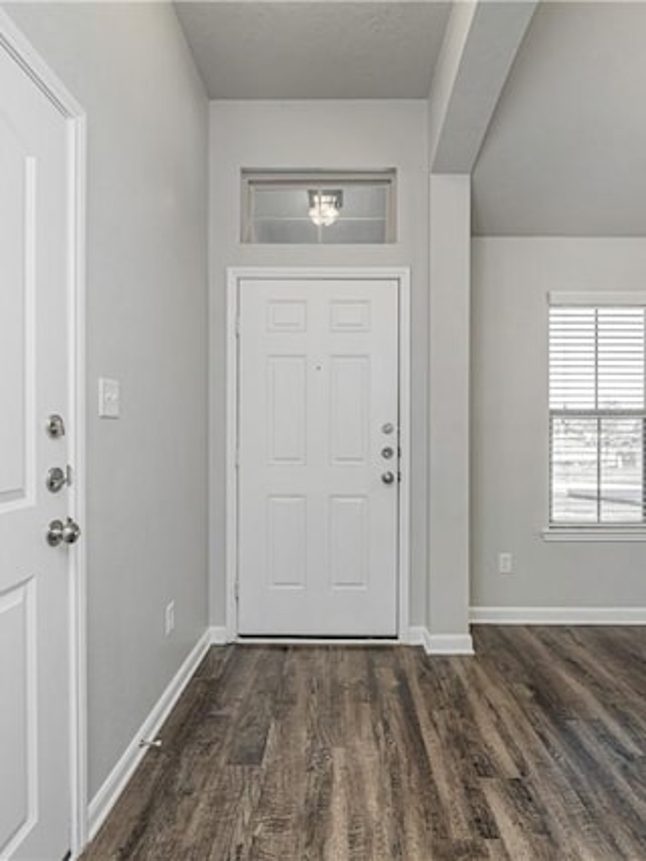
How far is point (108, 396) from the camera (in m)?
1.742
